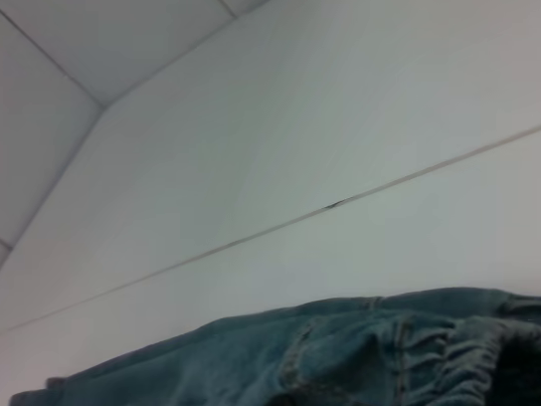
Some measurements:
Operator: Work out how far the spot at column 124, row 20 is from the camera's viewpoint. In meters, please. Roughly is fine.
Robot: 1.03
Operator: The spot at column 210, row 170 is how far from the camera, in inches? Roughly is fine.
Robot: 26
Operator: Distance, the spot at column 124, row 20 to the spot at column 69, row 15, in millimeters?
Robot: 107
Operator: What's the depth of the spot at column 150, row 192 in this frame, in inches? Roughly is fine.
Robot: 29
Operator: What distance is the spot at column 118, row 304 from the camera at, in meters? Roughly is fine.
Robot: 0.60
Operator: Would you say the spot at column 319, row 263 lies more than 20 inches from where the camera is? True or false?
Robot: False
